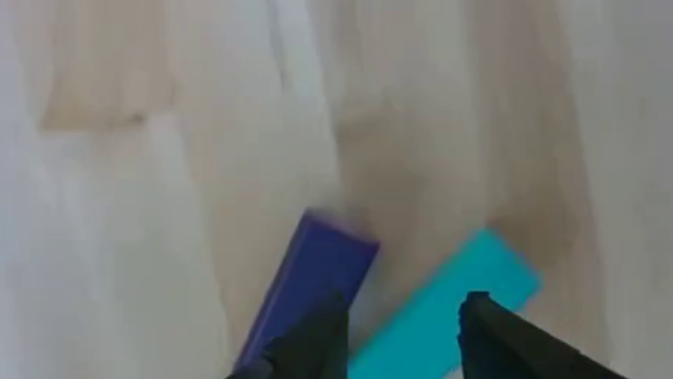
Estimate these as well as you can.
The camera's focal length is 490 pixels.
1. At what distance from the camera does the dark purple block at pixel (311,283) appear? Give it in inches. Number only.
5.7
2. Depth of the cyan block at pixel (439,334) from the viewer? Give it in inches. Number only.
5.7
3. please estimate depth for point (171,212)
Give it in inches. Number only.
6.1
4. Along the viewing direction, how far away is point (415,92)? Give it in inches. Number only.
5.9
5. Next, the distance between the dark purple block at pixel (311,283) and the cyan block at pixel (439,334). Give it in inches. Number only.
1.7
